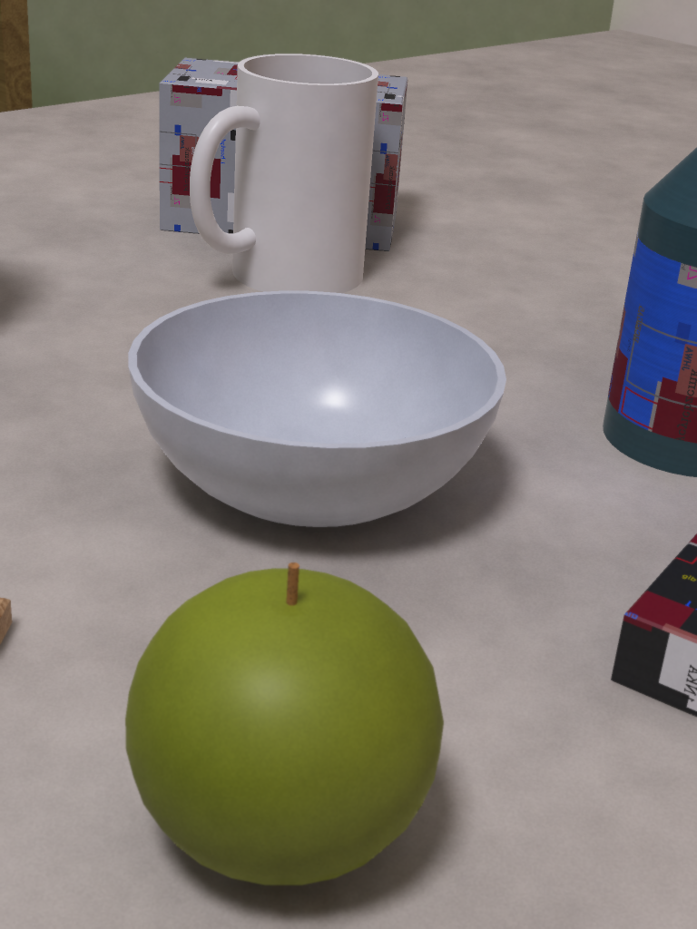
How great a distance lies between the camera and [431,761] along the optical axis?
302 mm

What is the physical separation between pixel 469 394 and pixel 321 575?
190 mm

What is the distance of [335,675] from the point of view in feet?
0.936

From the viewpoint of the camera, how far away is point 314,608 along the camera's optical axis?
29.8 centimetres

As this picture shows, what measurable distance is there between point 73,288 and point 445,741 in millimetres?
365

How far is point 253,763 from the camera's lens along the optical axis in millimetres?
279

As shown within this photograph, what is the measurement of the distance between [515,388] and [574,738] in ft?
0.773

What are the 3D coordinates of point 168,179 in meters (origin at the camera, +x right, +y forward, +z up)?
(-0.099, 0.719, 0.157)

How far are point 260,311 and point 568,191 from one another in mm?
398

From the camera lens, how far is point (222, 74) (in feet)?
2.359

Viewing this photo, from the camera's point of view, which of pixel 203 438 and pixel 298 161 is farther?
pixel 298 161

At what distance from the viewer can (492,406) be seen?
17.39 inches

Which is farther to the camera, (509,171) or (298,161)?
(509,171)

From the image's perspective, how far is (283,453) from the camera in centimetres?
41.0

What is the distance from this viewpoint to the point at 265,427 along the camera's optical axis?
51.6 cm

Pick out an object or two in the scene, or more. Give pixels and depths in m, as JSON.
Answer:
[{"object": "bowl", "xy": [315, 396], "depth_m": 0.525}]

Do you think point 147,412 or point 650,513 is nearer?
point 147,412

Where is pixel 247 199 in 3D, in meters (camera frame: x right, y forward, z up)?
(-0.050, 0.647, 0.132)
